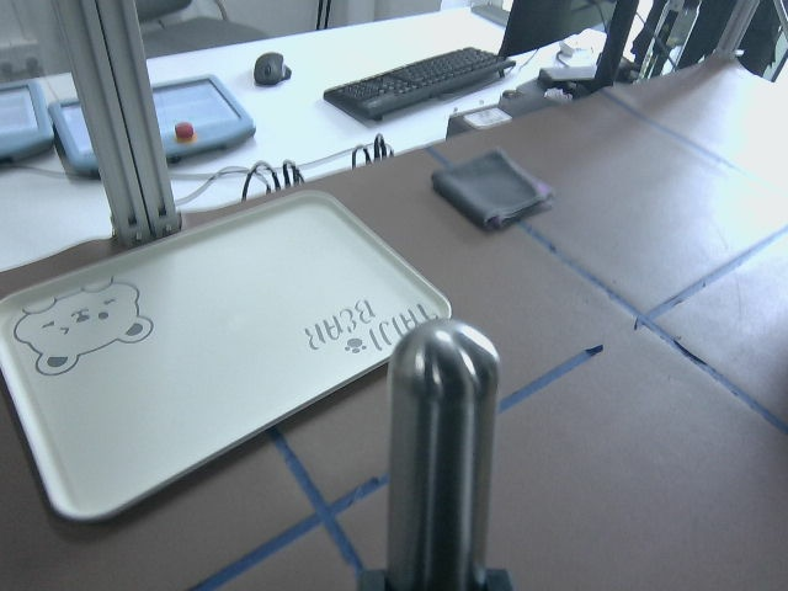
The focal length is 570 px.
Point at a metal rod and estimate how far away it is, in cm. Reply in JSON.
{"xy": [445, 362], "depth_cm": 12.2}
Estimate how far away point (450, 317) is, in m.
0.595
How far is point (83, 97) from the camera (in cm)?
51.8
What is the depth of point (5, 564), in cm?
38.2
